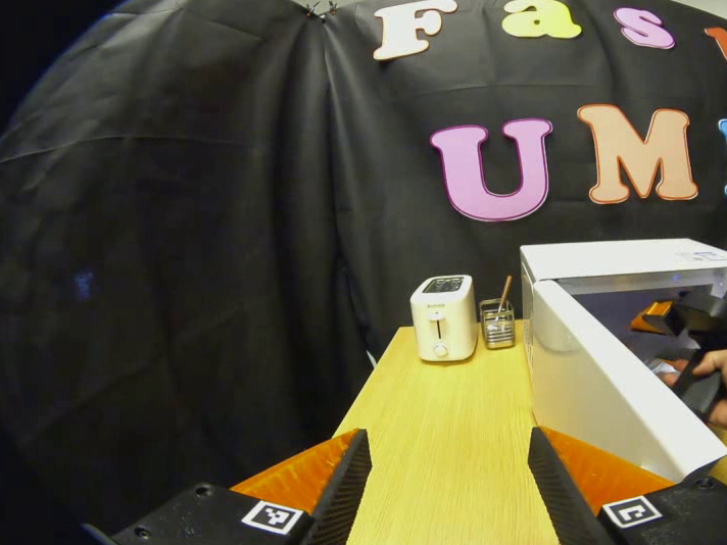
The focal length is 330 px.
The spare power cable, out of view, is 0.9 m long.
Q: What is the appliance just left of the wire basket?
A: A toaster
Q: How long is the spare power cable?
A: 0.9 m
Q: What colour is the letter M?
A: Orange
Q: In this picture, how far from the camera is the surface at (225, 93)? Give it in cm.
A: about 55.2 centimetres
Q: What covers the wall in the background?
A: The wall is covered with black fabric.
